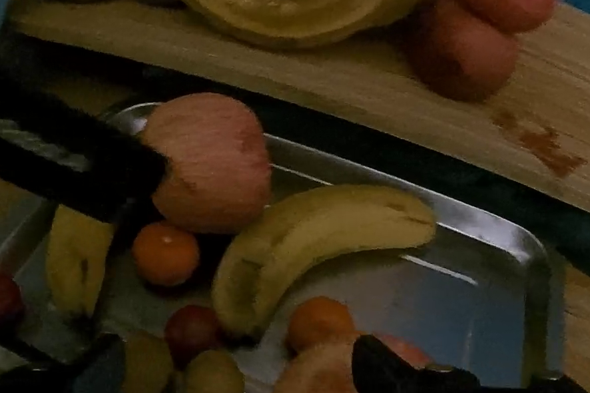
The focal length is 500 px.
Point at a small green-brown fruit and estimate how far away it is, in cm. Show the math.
Location: (214, 383)
Edge pixels: (183, 386), (244, 386)
Size in the image = 244 − 183 = 61 px
Real size ≈ 2.6 cm
Distance = focal length × real size ÷ size in the image = 500 × 2.6 ÷ 61 = 21.3 cm
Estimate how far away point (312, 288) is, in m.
0.252
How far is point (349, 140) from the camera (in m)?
0.290
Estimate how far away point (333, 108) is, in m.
0.271
